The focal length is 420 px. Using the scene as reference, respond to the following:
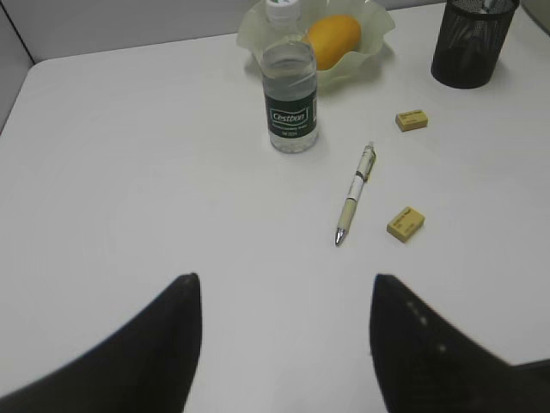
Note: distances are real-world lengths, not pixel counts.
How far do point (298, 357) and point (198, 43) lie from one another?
20.29 inches

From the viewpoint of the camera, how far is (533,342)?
0.33 meters

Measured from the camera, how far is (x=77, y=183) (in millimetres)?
471

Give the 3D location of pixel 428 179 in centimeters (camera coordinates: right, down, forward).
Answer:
(15.9, -1.3, 44.5)

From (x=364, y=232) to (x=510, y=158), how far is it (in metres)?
0.19

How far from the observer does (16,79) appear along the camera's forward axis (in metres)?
0.61

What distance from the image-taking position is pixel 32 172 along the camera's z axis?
1.599 ft

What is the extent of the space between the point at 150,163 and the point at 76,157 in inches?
3.63

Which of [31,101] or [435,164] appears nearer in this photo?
[435,164]

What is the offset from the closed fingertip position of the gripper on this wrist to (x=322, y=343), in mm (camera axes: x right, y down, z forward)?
(33, 87, 214)

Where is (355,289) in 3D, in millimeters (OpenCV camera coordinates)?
(67, 84, 365)

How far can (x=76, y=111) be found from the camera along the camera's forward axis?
0.56 meters

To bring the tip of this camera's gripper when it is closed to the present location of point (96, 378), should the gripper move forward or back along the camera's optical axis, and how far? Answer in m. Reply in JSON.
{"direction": "back", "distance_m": 0.050}

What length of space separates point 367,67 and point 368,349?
1.316 feet

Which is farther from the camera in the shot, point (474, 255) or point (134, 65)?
point (134, 65)

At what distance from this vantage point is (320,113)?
0.53 metres

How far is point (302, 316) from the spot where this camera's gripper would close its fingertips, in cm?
24.2

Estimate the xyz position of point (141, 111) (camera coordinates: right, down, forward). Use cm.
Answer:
(-17.9, -10.6, 55.6)

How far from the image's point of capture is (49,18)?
618mm

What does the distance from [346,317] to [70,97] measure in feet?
1.57

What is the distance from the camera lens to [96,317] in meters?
0.36

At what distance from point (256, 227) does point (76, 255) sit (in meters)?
0.17

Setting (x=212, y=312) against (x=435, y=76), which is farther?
(x=435, y=76)

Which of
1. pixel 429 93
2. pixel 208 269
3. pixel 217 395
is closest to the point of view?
pixel 217 395

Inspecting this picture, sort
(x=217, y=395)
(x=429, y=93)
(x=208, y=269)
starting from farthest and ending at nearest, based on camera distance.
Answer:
(x=429, y=93) > (x=208, y=269) > (x=217, y=395)

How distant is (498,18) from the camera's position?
1.532ft

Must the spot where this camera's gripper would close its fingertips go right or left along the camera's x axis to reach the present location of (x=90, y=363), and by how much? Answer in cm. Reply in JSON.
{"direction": "left", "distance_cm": 3.5}
